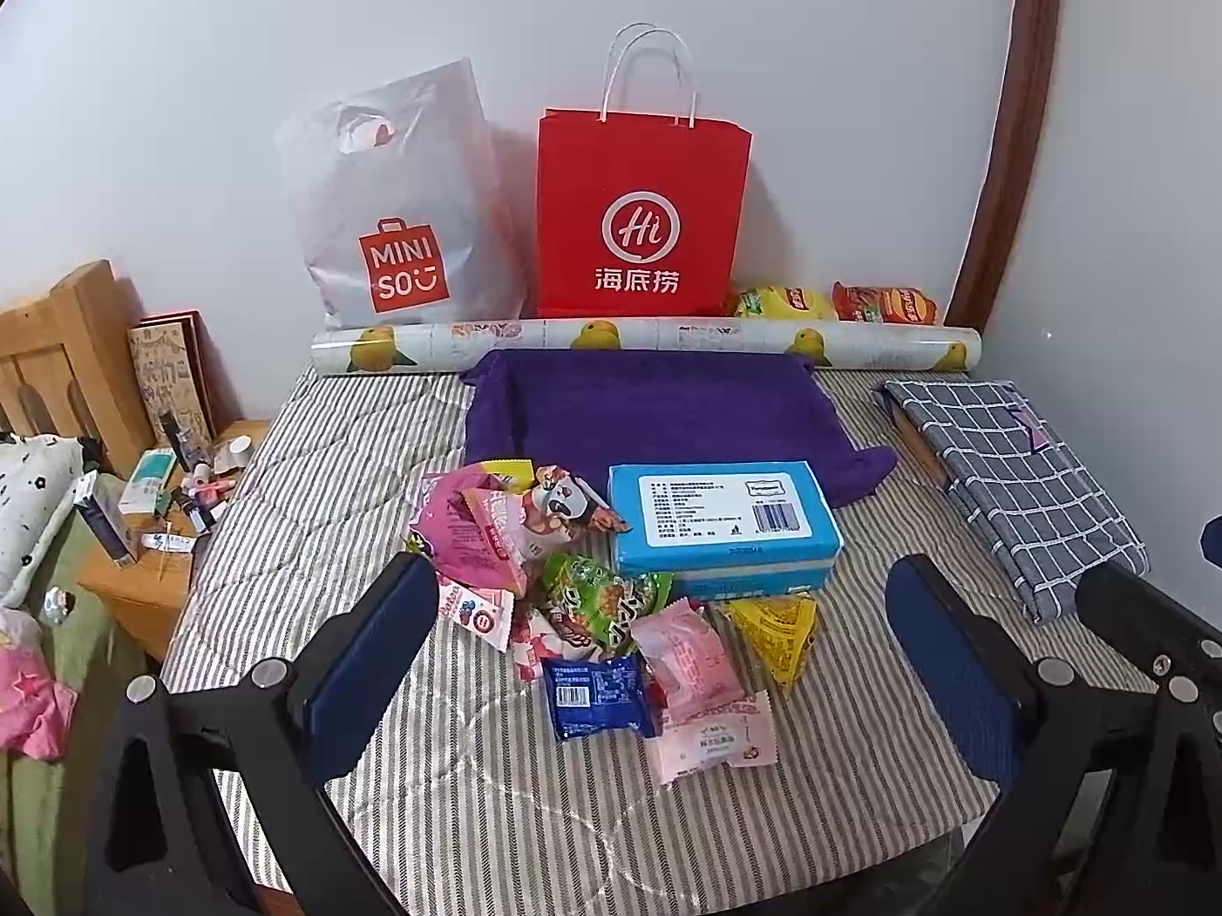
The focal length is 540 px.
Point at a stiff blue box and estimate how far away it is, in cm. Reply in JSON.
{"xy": [732, 529], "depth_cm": 35.0}
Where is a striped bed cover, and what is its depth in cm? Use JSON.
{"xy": [490, 824], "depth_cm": 21.6}
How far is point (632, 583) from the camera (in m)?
0.30
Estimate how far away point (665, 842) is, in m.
0.22
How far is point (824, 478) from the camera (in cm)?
43.9
